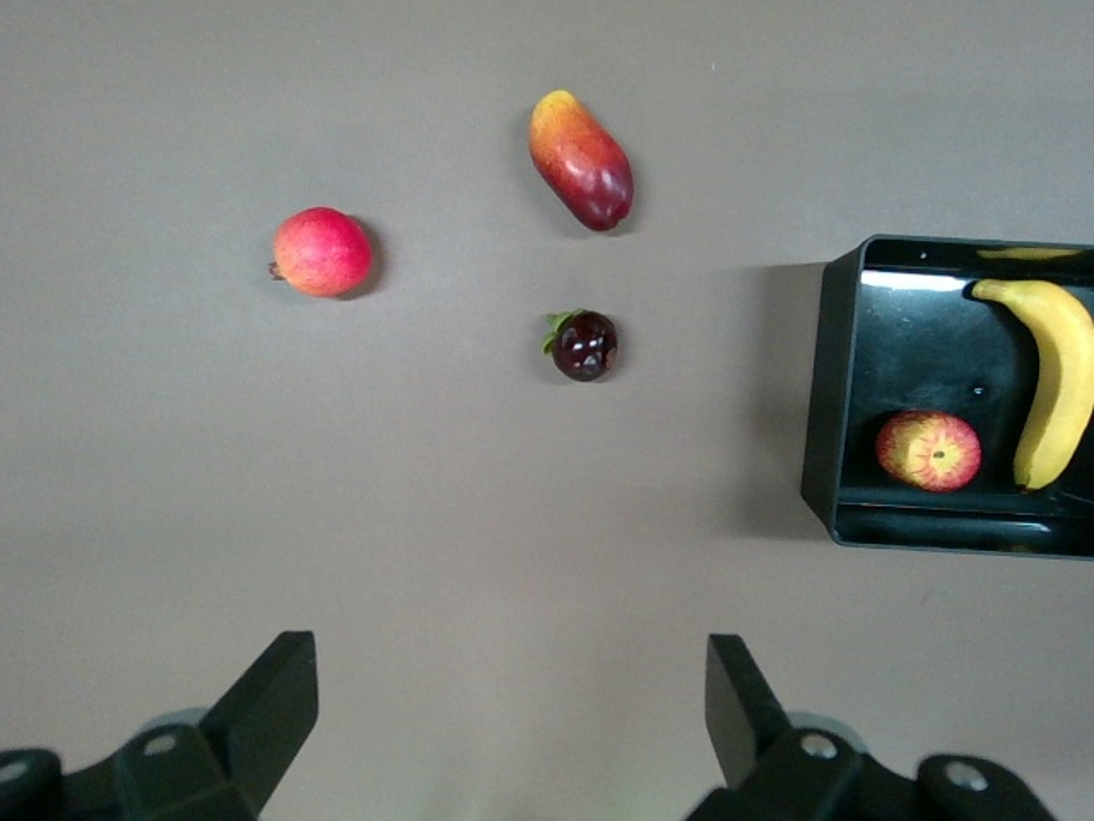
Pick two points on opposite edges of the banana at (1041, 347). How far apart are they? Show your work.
Physical span ≈ 15.9 cm
Opposite edges: (1026, 281), (1068, 461)
Apparent span = √((1068 - 1026)² + (461 - 281)²) = 185 px
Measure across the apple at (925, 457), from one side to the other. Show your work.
Physical span ≈ 6.7 cm
Opposite edges: (916, 487), (941, 412)
Apparent span = √((941 - 916)² + (487 - 412)²) = 79 px
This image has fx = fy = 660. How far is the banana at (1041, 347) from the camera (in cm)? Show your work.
Depth = focal length · physical span / apparent span = 660 · 15.9 / 185 = 56.7 cm
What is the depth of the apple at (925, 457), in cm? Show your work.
Depth = focal length · physical span / apparent span = 660 · 6.7 / 79 = 56.0 cm
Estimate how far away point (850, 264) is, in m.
0.515
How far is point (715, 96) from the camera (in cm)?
57.8
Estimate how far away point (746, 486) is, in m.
0.626
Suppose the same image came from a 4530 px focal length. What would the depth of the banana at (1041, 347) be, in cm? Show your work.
Depth = focal length · physical span / apparent span = 4530 · 15.9 / 185 = 389.3 cm
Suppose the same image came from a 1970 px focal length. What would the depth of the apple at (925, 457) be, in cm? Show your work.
Depth = focal length · physical span / apparent span = 1970 · 6.7 / 79 = 167.1 cm
